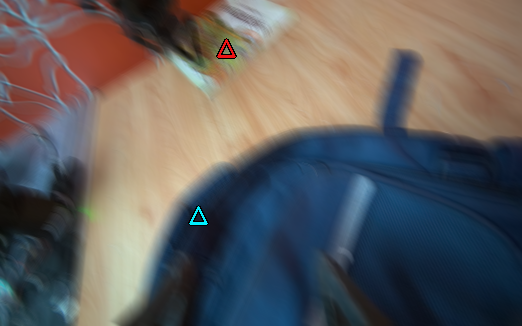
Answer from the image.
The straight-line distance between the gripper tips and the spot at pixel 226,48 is 15.3 inches.
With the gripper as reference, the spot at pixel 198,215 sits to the left.
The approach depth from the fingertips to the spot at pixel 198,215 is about 2.1 inches.
